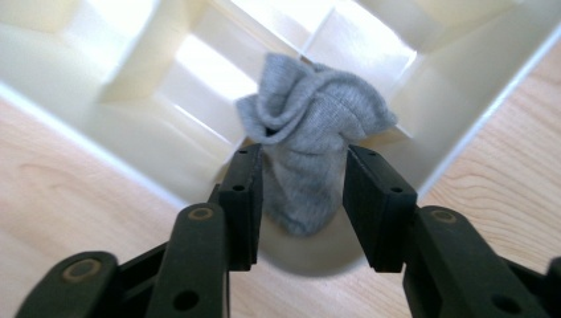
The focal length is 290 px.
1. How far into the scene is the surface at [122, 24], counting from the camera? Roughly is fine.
roughly 16 centimetres
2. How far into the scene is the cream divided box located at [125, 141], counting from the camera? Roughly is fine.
roughly 11 centimetres
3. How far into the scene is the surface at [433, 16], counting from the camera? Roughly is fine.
roughly 15 centimetres
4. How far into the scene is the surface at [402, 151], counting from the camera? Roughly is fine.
roughly 11 centimetres
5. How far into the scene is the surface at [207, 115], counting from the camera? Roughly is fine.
roughly 17 centimetres
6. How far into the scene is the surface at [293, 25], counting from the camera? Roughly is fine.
roughly 16 centimetres
